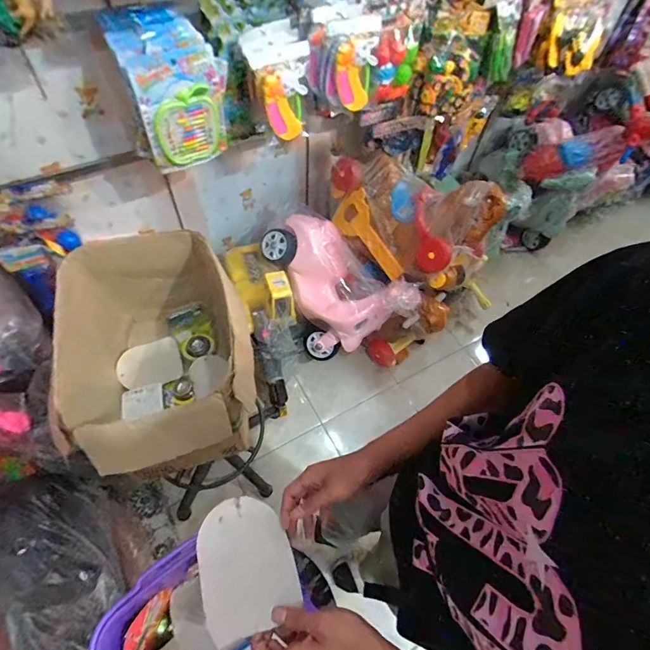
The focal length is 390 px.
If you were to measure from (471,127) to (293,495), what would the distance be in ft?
5.712

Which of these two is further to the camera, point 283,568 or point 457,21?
point 457,21

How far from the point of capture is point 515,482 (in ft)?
1.028

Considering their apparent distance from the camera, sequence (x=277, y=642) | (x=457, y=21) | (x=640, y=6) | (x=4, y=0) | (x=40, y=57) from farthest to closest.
1. (x=640, y=6)
2. (x=457, y=21)
3. (x=40, y=57)
4. (x=4, y=0)
5. (x=277, y=642)

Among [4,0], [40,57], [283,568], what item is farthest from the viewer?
[40,57]

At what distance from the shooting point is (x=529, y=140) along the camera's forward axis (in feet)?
6.866

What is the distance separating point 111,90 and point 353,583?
177.6 centimetres

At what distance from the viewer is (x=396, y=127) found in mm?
1560

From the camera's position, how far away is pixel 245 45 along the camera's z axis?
1019 millimetres

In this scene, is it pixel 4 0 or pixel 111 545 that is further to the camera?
pixel 111 545

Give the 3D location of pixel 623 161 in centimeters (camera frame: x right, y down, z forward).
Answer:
(146.5, -80.3, 188.9)

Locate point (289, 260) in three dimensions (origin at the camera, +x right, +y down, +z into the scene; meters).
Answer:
(-0.147, -0.266, 1.577)

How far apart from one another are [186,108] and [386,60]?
720 mm

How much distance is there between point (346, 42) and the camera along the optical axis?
3.626 ft

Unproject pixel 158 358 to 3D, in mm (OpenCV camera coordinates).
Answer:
(-459, 91, 1059)

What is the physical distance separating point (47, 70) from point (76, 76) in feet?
0.221

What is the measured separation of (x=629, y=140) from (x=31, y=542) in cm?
269.0

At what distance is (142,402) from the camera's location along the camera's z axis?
1007 mm

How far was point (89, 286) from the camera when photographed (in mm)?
906

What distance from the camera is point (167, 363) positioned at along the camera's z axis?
1056mm

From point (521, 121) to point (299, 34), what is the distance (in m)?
1.478

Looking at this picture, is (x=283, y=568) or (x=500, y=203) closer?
(x=283, y=568)

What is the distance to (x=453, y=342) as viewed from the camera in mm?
1956
